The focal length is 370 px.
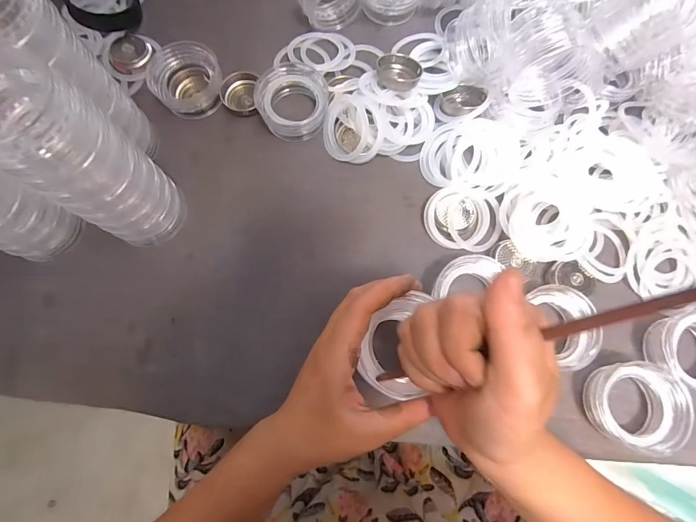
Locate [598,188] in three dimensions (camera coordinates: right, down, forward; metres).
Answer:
(0.240, -0.069, 0.354)

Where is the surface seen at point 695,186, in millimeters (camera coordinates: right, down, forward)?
(317, -68, 338)

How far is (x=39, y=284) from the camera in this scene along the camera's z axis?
339 millimetres

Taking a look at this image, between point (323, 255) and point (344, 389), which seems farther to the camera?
point (323, 255)

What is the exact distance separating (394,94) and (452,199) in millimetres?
120

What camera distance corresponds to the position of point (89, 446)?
0.924m

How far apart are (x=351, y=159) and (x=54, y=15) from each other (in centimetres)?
23.8

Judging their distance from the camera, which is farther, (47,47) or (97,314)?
(97,314)

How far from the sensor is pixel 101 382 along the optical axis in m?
0.312

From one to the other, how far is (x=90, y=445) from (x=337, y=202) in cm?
99.6

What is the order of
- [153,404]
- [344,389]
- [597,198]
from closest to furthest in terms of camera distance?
[344,389], [153,404], [597,198]

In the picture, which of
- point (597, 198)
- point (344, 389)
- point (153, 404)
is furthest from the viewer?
point (597, 198)

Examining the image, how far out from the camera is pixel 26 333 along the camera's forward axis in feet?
1.077

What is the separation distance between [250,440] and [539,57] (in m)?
0.375

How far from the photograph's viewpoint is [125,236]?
0.336 meters

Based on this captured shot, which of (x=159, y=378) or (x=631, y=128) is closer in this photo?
(x=159, y=378)

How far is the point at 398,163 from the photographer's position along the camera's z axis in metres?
0.367

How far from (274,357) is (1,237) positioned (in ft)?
0.803

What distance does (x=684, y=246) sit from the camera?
0.343 m

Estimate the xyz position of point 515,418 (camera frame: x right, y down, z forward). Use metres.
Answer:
(0.070, 0.066, 0.154)

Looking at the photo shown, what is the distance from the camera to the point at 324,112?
14.54 inches

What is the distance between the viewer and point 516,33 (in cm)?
32.0

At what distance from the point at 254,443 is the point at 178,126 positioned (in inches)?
12.20
